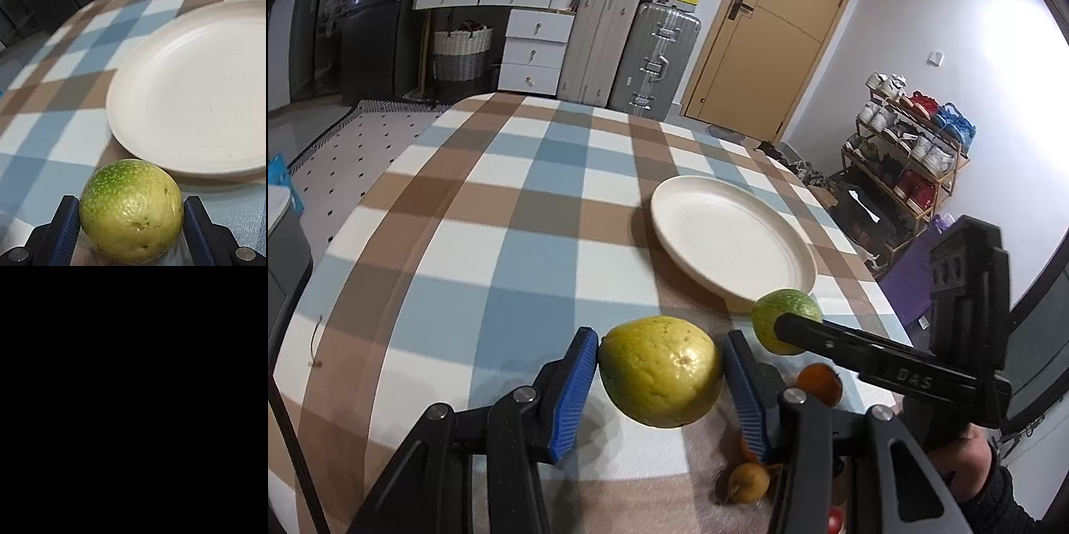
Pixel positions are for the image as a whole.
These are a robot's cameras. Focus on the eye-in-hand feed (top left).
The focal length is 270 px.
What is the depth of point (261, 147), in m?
0.151
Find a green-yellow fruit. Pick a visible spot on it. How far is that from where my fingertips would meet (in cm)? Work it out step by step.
Where the fingertips would meet: at (133, 212), depth ~ 12.9 cm
Green-yellow fruit: at (132, 217), depth ~ 9.6 cm
Forward = object depth - fingertip depth = 9.6 - 12.9 = -3.3 cm
Right of the fingertips ~ -0.1 cm
Down from the fingertips ~ -0.7 cm
Distance = sqrt(forward**2 + right**2 + down**2) = sqrt((-3.3)**2 + (-0.1)**2 + (-0.7)**2) = 3.4 cm
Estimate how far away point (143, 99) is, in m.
0.230
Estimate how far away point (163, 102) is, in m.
0.221
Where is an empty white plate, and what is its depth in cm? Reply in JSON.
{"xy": [232, 86], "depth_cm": 19.5}
